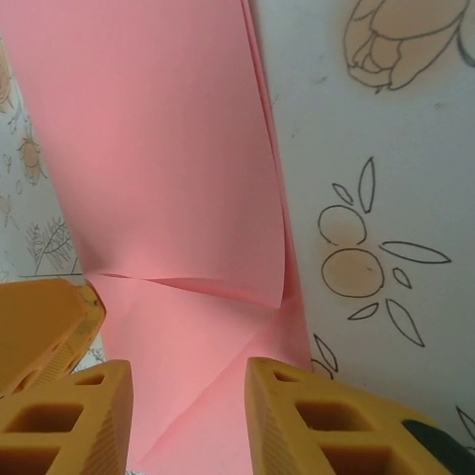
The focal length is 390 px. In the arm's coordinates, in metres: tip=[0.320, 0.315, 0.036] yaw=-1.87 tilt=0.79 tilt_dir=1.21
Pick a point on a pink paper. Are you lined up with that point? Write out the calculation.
Pink paper: pixel (141, 88)
Spot straight below the gripper: (242, 339)
Error right in the picture ≈ -0.037 m
Error up in the picture ≈ 0.063 m
Picture right, in the arm's axes = (cos(yaw), sin(yaw)) = (cos(-1.87), sin(-1.87)) = (-0.295, -0.956)
Picture up, in the arm's axes = (-sin(yaw), cos(yaw)) = (0.956, -0.295)
Move = error right × picture right + error up × picture up = -0.037 × (-0.295, -0.956) + 0.063 × (0.956, -0.295) = (0.071, 0.017) m
Target = tip + move = (0.320, 0.315) + (0.071, 0.017) = (0.391, 0.332) m
Distance to move = √(0.071² + 0.017²) = 0.073 m
Lined up (within 0.02 m)? 0.073 ≥ 0.02, so no
